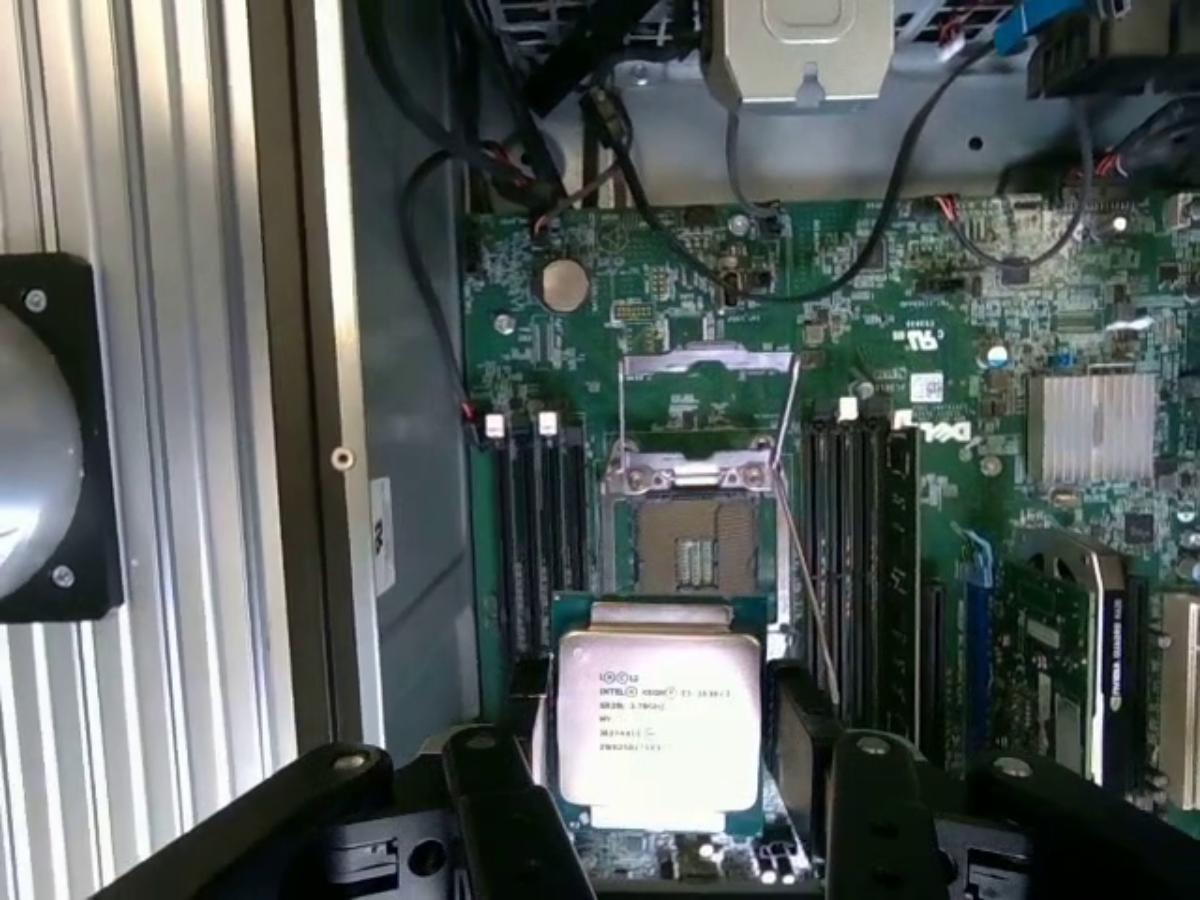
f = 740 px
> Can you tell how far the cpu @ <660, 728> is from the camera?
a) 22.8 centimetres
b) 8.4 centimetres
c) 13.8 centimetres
c)
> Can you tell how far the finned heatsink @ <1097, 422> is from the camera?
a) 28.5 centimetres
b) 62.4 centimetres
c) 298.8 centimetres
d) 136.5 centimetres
a)
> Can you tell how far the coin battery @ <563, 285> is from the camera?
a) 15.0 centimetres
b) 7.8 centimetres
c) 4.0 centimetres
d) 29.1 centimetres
d)
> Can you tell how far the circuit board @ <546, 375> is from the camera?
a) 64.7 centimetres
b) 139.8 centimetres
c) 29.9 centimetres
c)
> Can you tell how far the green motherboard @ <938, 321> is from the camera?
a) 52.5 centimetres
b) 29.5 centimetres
b)
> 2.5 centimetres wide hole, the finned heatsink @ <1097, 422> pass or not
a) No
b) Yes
a)
